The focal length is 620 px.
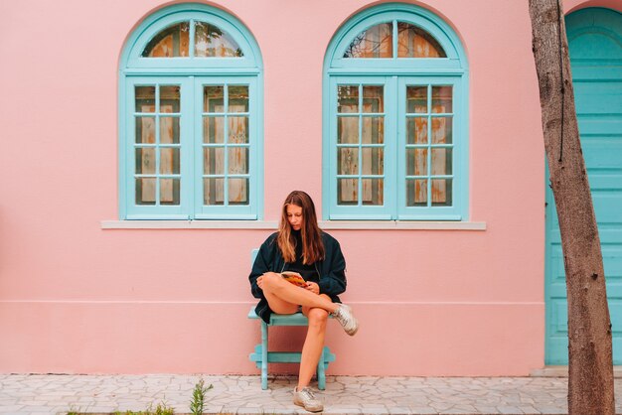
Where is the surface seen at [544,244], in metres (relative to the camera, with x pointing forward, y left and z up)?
(5.68, -2.15, -0.34)

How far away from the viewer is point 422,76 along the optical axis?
5.83m

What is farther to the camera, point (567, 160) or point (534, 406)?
point (534, 406)

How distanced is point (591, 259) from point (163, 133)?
3.93 metres

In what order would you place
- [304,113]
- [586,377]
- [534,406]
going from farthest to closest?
[304,113] → [534,406] → [586,377]

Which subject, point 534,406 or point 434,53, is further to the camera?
point 434,53

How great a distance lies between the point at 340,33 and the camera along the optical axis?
5.77m

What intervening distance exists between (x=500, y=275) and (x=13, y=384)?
442 cm

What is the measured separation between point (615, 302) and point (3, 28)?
6311mm

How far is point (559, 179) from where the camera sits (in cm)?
368

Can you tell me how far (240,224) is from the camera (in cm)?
569

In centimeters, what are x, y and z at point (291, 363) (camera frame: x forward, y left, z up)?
(565, 18, -144)

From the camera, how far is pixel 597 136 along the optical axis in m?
5.95

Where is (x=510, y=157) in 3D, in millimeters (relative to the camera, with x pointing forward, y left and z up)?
(5672, -1834, 462)

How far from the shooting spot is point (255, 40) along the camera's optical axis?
5715 mm

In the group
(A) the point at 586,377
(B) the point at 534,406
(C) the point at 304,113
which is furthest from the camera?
(C) the point at 304,113

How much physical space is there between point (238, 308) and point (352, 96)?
2.25 metres

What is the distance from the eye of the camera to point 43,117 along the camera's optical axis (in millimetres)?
5711

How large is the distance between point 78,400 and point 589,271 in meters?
3.86

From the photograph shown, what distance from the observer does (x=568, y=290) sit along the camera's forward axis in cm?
371

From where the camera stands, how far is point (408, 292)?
18.6ft

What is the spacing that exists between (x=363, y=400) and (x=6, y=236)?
3.60 metres
